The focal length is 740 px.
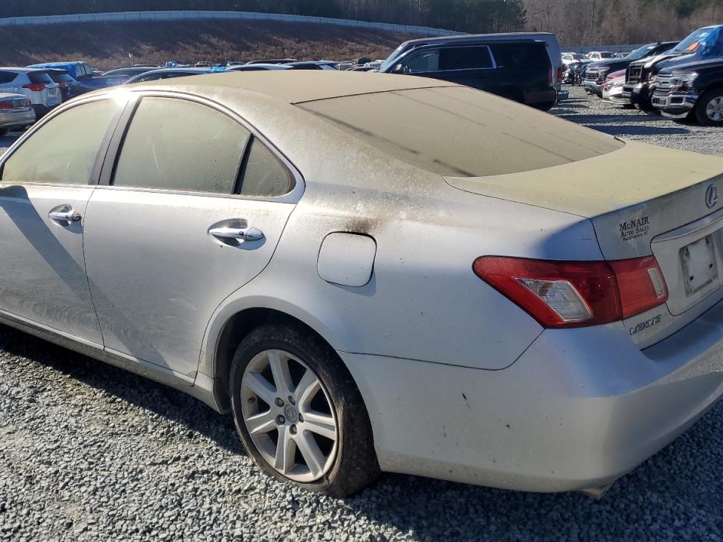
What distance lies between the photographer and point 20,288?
3865 mm

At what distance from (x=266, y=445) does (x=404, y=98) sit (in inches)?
63.8

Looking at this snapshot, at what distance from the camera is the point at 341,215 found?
99.4 inches

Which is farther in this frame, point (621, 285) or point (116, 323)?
point (116, 323)

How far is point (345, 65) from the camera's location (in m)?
29.5

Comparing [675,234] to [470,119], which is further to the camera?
[470,119]

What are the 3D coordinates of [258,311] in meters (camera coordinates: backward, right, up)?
(-2.78, -0.39, -0.15)

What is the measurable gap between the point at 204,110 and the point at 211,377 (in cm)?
113

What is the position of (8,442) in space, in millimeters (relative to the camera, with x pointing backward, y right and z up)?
(-3273, -1593, -771)

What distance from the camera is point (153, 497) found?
2.84 meters

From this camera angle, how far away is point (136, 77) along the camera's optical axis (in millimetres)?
18251

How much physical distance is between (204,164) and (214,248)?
429 millimetres

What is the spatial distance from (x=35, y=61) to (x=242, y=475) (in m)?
62.5

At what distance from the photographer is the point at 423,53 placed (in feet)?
50.3

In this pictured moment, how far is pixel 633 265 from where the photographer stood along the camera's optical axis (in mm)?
2268

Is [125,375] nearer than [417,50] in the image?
Yes

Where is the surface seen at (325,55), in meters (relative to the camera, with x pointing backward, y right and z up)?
(-67.69, -3.35, 19.62)

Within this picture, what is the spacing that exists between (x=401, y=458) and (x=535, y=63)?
1378 centimetres

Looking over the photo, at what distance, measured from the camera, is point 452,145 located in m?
2.82

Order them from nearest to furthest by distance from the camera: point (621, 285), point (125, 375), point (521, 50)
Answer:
point (621, 285), point (125, 375), point (521, 50)

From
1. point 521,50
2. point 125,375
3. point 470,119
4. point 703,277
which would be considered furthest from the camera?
point 521,50

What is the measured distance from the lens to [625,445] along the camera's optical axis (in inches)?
87.5

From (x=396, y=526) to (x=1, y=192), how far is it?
2.79 m
